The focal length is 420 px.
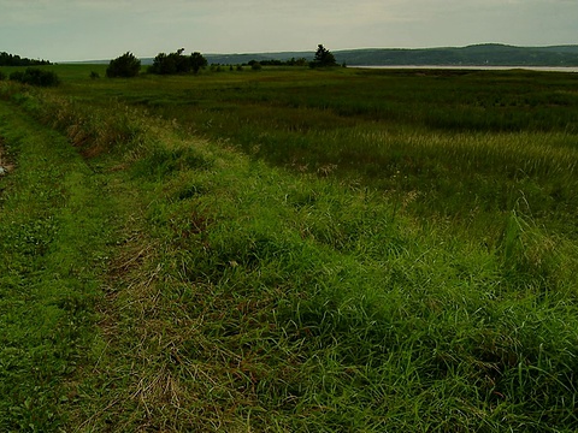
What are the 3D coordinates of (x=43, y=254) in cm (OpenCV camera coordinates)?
(-354, 55, 628)

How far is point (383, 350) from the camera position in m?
3.75

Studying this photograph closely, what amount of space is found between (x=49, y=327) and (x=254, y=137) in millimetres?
11825

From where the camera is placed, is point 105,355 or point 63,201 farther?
point 63,201

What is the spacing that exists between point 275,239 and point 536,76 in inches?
2439

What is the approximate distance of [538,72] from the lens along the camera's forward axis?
6315 cm

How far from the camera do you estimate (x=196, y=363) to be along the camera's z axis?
390 cm

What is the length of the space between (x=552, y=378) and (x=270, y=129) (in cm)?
1567

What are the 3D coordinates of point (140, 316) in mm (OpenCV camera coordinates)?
(-1614, 1097, 4656)

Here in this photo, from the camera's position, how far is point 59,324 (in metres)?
4.59

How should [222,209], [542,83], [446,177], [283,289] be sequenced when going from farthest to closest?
[542,83]
[446,177]
[222,209]
[283,289]

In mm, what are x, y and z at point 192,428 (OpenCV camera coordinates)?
(-754, 1666, 3317)

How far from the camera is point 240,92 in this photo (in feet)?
116

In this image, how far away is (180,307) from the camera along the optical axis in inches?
187

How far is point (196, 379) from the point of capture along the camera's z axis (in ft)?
12.3

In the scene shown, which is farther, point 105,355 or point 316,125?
point 316,125

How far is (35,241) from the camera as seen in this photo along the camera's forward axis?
6.72 m

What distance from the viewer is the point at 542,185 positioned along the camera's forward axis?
31.6 feet

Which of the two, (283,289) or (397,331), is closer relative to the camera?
(397,331)

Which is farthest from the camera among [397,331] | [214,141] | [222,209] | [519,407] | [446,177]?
[214,141]

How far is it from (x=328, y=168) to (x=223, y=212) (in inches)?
206

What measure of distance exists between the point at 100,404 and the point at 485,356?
328 centimetres

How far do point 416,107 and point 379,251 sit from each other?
20425 mm
